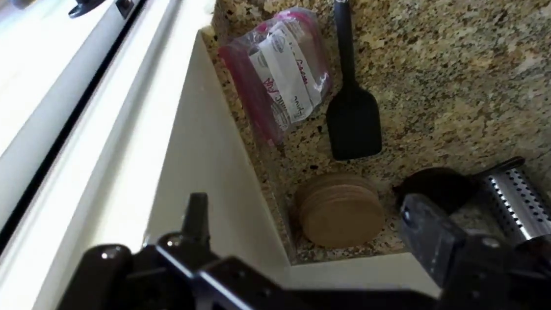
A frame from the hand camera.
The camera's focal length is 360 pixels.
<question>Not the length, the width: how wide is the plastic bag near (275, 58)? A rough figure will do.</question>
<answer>Roughly 6in.</answer>
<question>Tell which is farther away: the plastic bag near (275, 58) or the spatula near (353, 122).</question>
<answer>The spatula.</answer>
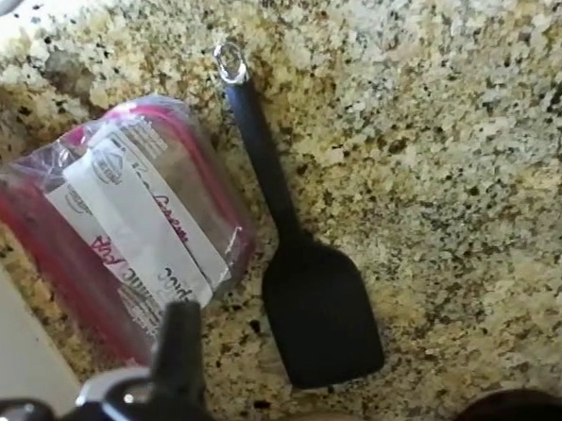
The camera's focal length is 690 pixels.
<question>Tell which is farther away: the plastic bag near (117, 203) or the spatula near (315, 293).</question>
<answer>The spatula.</answer>
